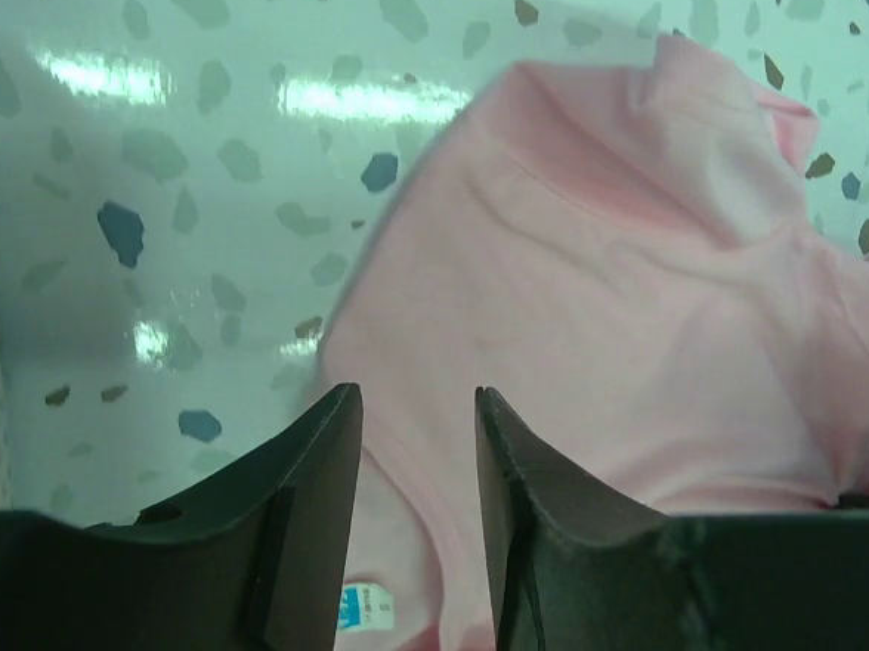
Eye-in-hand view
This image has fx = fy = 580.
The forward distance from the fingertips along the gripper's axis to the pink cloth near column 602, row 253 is 0.101 metres.
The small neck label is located 0.149 metres from the end effector's fingertips.
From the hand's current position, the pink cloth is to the right.
